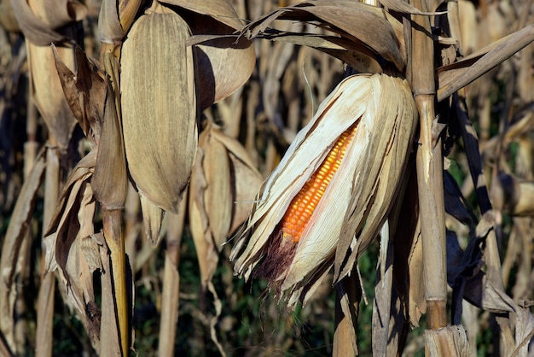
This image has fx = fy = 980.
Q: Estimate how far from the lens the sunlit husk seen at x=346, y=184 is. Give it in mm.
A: About 965 mm
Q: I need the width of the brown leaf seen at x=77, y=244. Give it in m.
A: About 0.058 m
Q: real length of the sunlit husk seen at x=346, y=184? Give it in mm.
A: About 234 mm
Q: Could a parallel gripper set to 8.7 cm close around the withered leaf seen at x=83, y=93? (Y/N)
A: Y
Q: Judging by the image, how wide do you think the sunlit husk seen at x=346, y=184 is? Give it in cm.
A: About 11.5 cm
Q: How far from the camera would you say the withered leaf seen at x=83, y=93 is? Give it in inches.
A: About 39.1 in
